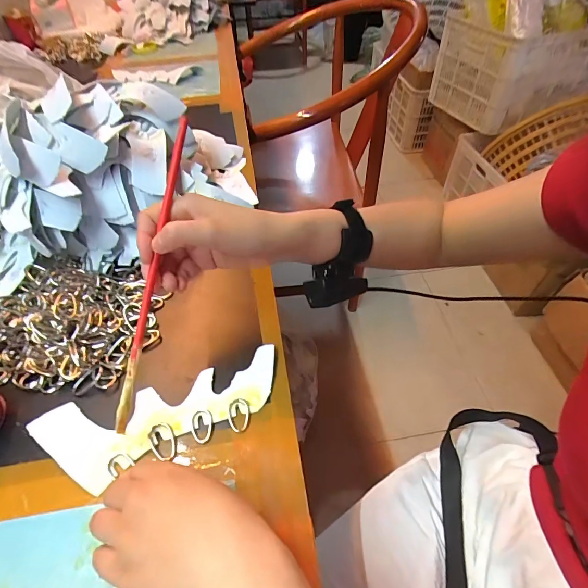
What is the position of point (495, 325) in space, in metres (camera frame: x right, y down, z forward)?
(0.692, 0.108, 1.237)

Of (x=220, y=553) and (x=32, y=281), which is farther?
(x=32, y=281)

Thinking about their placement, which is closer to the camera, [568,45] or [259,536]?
[259,536]

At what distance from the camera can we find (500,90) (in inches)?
52.54

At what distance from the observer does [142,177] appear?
0.411 metres

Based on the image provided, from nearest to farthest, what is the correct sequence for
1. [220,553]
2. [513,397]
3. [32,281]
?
1. [220,553]
2. [32,281]
3. [513,397]

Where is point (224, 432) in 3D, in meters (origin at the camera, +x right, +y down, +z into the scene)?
(-0.060, 0.121, 0.314)

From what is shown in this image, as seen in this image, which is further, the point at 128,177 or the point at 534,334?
the point at 534,334

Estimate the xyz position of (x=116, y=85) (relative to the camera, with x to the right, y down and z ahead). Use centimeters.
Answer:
(-21.9, -25.7, 44.4)

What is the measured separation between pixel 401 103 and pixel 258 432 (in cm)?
199.2

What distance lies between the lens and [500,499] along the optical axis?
36.6cm

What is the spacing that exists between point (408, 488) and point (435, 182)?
180.1 cm

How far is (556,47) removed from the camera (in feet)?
4.268

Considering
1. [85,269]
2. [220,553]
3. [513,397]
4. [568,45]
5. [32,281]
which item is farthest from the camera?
[568,45]

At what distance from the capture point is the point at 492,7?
1.617 metres

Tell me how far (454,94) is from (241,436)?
170.6cm

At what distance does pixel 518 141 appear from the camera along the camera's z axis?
4.565 feet

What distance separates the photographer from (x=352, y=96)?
73.3 cm

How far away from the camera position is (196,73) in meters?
0.791

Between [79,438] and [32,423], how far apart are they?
5.0 centimetres

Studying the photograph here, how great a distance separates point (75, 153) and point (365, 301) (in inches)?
38.02

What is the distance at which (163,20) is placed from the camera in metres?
0.900

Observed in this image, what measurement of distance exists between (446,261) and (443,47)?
1747mm
